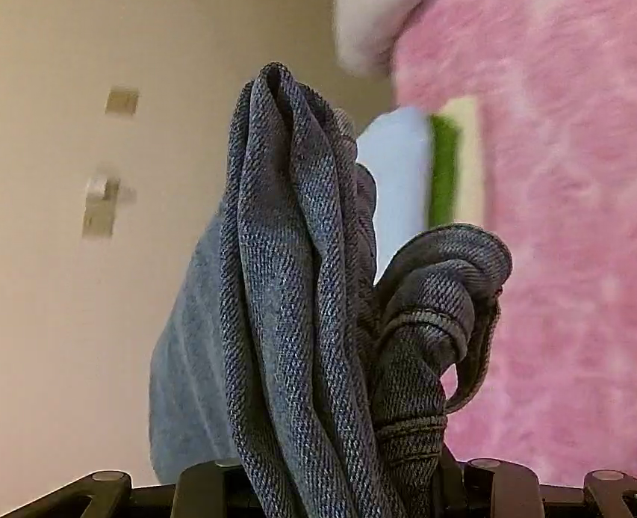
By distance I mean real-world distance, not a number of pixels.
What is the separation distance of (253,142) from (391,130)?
2.045 feet

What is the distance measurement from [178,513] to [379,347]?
0.147 ft

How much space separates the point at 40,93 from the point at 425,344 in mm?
1817

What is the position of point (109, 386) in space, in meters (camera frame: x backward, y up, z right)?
(-1.483, -0.358, -0.608)

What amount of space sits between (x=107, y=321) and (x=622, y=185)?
141.0 cm

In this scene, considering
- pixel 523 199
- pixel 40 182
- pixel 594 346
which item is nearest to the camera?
pixel 594 346

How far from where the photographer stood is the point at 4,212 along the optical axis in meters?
1.46

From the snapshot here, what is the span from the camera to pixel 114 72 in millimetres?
1675

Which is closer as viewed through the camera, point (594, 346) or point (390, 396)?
point (390, 396)

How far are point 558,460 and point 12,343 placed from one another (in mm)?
1452

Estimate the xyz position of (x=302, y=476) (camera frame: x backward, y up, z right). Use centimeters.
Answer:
(-8.0, -3.3, -0.3)

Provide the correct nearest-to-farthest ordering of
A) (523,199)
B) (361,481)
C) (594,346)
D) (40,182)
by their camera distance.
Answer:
(361,481) → (594,346) → (523,199) → (40,182)

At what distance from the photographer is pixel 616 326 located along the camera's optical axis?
457 millimetres

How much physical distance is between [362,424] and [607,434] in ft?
1.51

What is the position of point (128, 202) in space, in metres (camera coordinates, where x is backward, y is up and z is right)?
(-1.620, 0.177, -0.581)

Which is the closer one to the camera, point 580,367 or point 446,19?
point 580,367

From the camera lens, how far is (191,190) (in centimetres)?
170.2

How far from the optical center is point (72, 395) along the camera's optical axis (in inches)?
56.60

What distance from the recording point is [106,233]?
1.57 metres

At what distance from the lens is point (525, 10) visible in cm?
63.7

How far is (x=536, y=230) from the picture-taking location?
58.5 cm

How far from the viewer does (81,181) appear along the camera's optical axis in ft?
5.15

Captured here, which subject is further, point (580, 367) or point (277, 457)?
point (580, 367)
